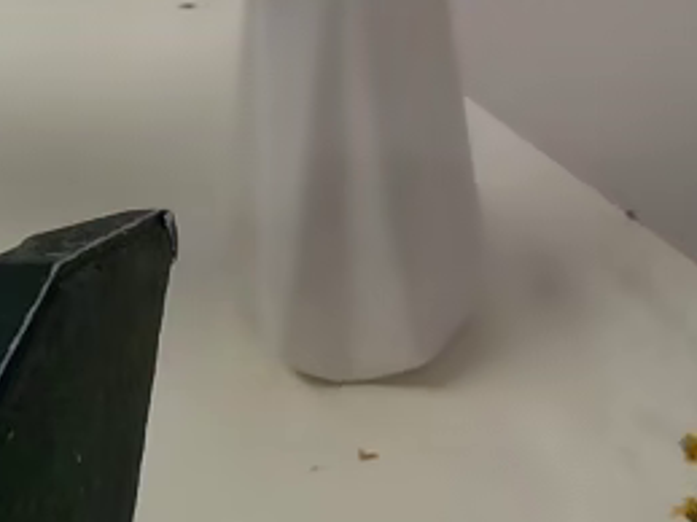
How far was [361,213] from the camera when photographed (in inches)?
11.16

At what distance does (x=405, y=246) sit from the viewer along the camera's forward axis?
0.962 ft

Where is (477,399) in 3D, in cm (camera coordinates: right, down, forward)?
(3.9, 4.1, 32.2)

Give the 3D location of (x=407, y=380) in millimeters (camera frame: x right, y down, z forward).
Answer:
(19, 36, 327)

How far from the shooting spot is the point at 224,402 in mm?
323

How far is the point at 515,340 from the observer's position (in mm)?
338

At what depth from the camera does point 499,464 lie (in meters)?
0.30

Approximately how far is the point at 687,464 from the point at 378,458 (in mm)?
87

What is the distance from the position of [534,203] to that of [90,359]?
31.8cm

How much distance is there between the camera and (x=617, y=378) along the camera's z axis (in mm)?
325

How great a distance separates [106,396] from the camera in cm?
8.6

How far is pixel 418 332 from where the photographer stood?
12.27 inches

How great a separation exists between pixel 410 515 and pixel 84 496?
22.3 cm

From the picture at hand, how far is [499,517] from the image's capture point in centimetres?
29.1

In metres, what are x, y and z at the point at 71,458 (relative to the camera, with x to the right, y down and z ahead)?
(-0.019, 0.014, 0.077)
